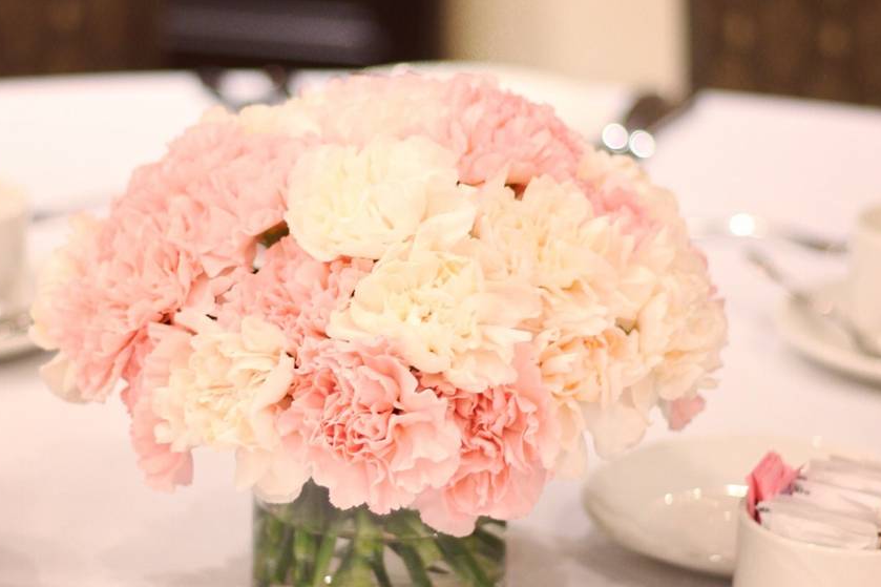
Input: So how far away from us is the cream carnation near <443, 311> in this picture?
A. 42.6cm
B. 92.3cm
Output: B
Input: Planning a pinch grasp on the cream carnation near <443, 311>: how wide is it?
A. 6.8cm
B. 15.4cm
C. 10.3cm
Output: A
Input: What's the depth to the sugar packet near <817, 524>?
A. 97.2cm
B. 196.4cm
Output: A
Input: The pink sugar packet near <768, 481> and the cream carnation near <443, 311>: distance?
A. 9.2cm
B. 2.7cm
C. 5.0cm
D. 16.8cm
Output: D
